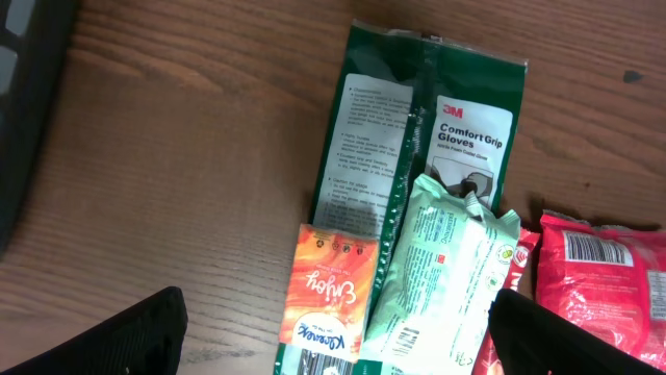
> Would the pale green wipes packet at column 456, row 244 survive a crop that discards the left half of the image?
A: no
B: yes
B
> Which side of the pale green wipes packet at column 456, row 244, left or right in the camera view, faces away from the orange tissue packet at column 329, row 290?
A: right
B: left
A
